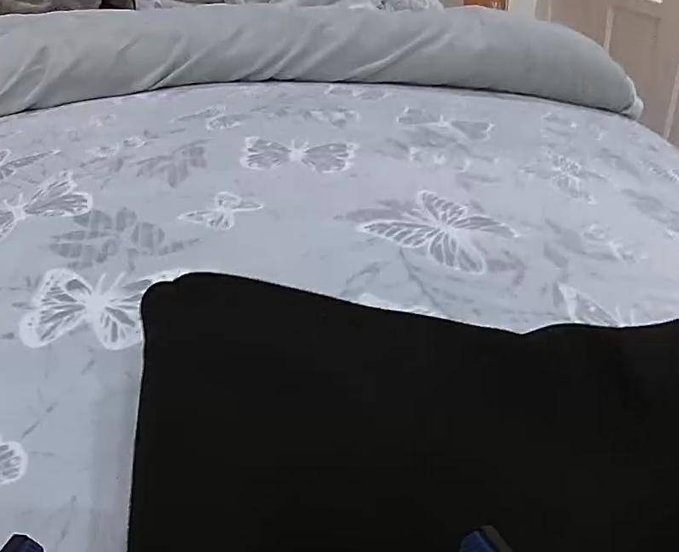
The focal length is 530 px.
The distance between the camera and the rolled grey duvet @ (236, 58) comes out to 87.3 cm.
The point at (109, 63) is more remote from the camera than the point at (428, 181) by 30.4 cm.
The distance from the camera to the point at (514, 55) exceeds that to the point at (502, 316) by 59.9 cm.
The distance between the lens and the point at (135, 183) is 49.3 cm.
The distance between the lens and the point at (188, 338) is 24.5 cm.
